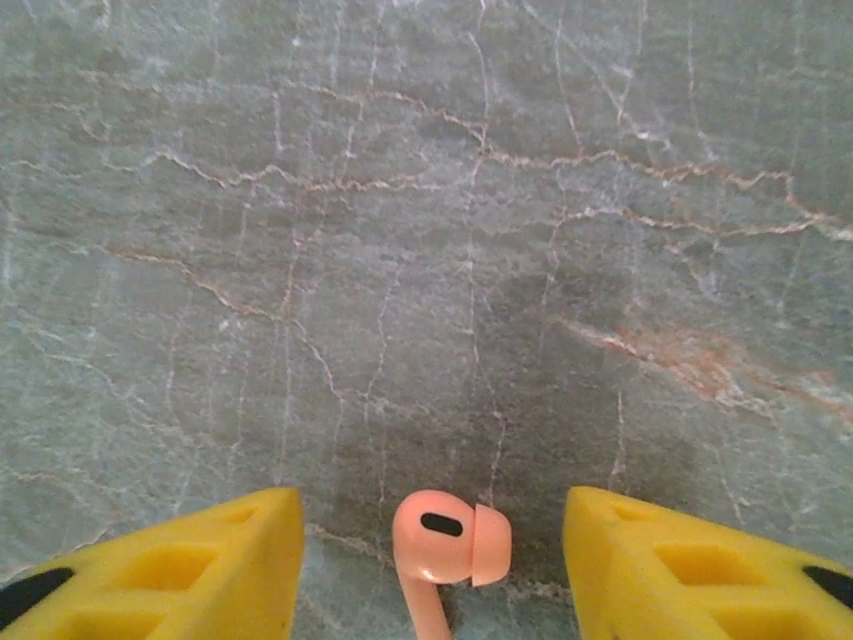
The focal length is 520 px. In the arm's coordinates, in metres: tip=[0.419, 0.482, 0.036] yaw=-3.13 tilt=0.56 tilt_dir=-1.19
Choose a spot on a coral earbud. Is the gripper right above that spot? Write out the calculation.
Coral earbud: at (451, 536)
Spot straight below the gripper: (439, 503)
Error right in the image ≈ 0.002 m
Error up in the image ≈ -0.005 m
Image right, in the arm's axes = (cos(yaw), sin(yaw)) = (cos(-3.13), sin(-3.13)) = (-1.000, -0.012)
Image up, in the arm's axes = (-sin(yaw), cos(yaw)) = (0.012, -1.000)
Move = error right × image right + error up × image up = 0.002 × (-1.000, -0.012) + (-0.005) × (0.012, -1.000) = (-0.002, 0.005) m
Goal = tip + move = (0.419, 0.482) + (-0.002, 0.005) = (0.417, 0.487) m
Distance to move = √((-0.002)² + 0.005²) = 0.005 m
Lined up (within 0.02 m)? 0.005 < 0.02, so yes
